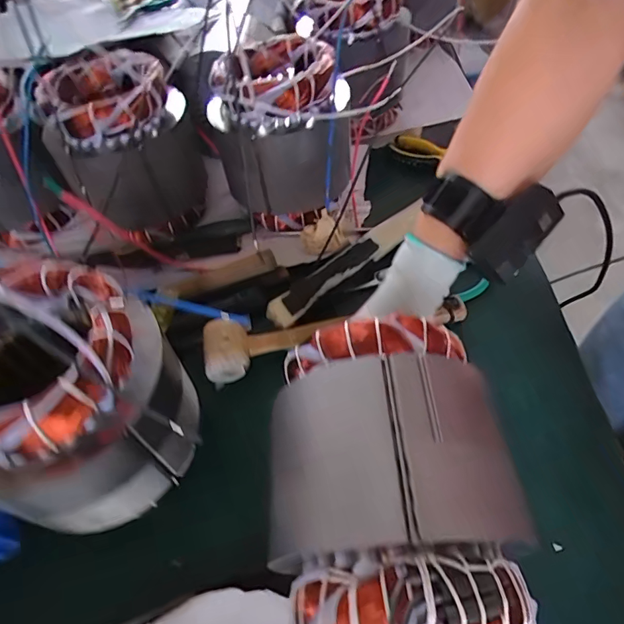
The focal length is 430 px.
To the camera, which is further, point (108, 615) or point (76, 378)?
point (108, 615)

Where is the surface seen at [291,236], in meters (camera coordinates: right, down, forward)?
(-0.025, -0.095, 0.543)

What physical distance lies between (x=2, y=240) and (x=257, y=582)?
510 mm

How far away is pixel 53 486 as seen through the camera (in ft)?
0.86

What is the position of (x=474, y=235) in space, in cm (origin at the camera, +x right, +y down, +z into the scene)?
(12.0, -5.6, 31.9)

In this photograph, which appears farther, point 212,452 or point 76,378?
point 212,452

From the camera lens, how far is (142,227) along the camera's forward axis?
538 millimetres

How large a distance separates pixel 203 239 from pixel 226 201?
0.09 meters

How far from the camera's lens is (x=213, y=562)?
330 mm

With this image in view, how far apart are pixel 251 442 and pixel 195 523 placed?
0.269 feet

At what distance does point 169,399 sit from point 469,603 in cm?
22.4

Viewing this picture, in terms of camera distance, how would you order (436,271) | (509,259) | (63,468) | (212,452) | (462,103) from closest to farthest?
(63,468)
(509,259)
(436,271)
(212,452)
(462,103)

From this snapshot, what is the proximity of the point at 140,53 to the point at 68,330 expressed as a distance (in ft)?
1.28

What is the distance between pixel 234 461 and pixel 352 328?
19.7 centimetres

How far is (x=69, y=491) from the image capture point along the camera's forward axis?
27.1 centimetres

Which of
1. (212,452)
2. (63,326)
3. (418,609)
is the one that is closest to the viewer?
(418,609)

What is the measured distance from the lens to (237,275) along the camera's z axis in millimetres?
481

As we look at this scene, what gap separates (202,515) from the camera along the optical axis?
37.8 cm

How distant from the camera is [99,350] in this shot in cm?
25.7

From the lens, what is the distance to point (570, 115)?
299 mm

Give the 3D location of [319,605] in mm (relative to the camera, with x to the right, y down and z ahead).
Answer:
(4, 148, 218)

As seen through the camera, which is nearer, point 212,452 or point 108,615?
point 108,615

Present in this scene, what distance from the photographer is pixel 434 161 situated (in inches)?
24.05
